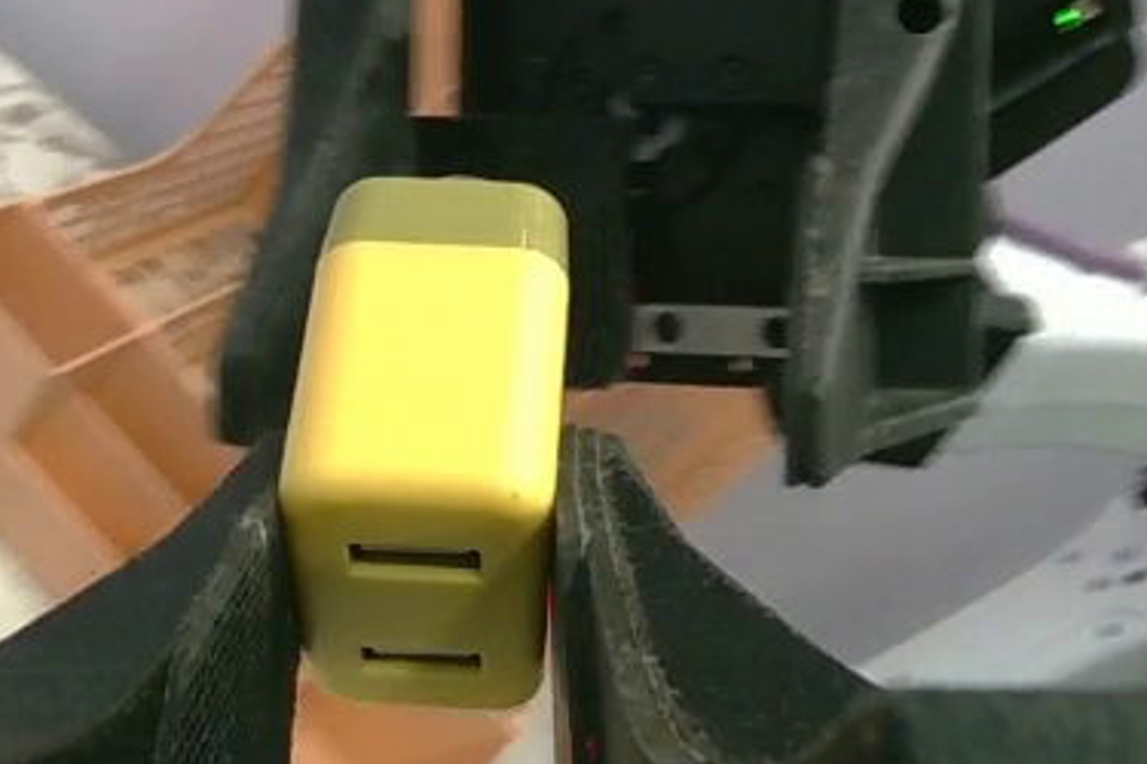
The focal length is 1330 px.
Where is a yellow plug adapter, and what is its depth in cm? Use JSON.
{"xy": [414, 484], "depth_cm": 12.0}
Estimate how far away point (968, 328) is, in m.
0.212
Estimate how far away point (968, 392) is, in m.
0.213
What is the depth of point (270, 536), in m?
0.113
